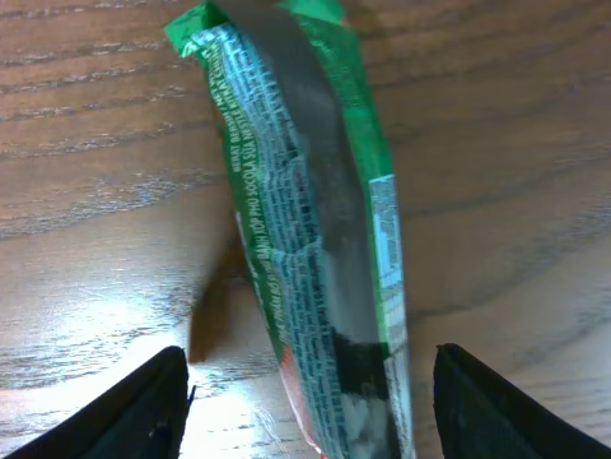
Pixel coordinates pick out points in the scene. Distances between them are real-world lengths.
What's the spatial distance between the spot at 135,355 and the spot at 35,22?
8.0 cm
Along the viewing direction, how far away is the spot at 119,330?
10.2 cm
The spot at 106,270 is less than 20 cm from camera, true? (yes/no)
Yes
